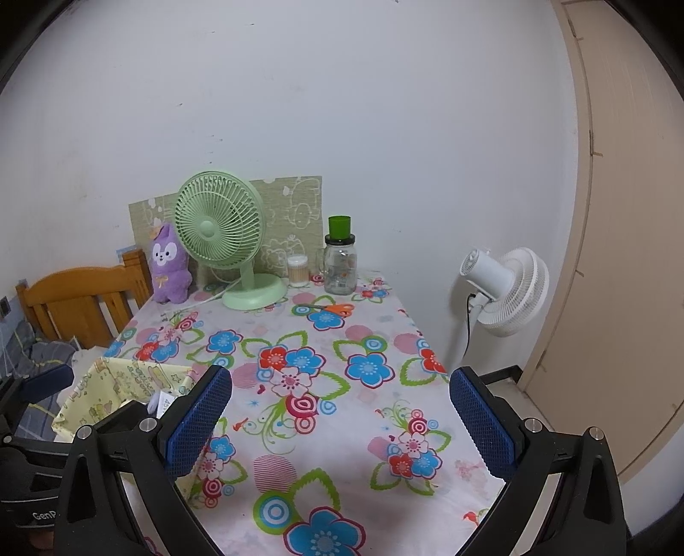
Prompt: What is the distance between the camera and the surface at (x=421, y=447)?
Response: 11.2 inches

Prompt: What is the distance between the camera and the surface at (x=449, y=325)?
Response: 37.2 inches

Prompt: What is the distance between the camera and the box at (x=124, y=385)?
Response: 11.4 inches

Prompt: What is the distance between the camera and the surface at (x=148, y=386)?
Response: 11.5 inches

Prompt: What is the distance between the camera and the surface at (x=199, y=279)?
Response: 28.3 inches

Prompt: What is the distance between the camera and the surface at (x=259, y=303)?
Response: 23.8 inches

